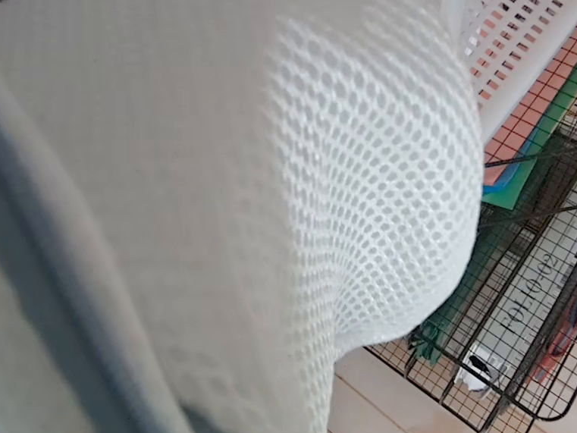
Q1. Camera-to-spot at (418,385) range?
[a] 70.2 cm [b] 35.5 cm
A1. a

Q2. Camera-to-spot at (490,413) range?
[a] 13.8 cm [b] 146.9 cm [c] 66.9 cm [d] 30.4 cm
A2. c

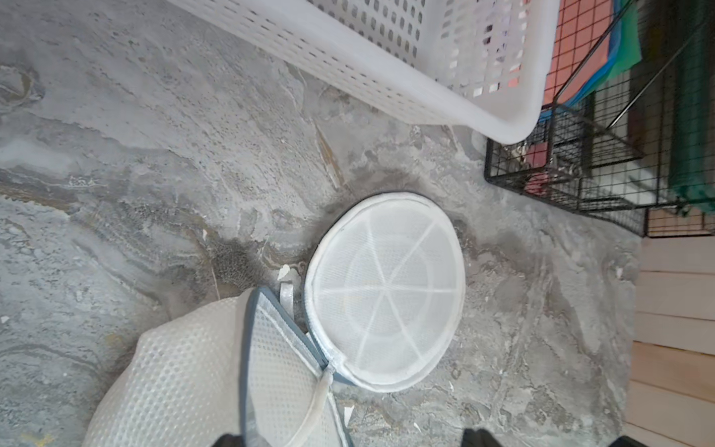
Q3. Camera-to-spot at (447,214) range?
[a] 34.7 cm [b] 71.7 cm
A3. a

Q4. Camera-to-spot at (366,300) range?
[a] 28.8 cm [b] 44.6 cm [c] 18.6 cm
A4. a

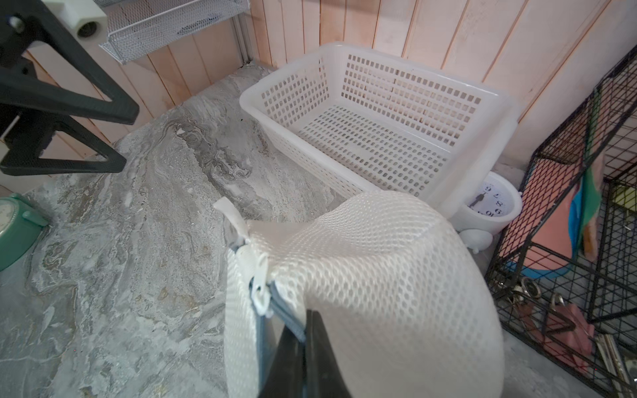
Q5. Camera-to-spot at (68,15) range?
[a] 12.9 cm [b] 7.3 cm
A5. a

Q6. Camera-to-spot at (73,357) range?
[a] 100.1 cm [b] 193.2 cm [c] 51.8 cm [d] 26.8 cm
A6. d

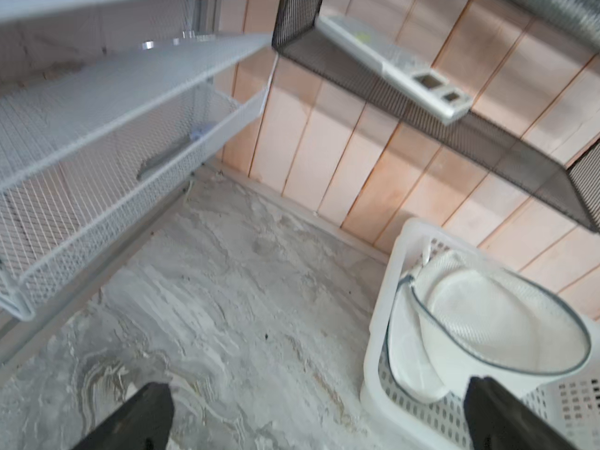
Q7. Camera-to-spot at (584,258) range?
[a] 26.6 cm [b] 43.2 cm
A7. b

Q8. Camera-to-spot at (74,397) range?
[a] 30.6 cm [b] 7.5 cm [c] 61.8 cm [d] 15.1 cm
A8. a

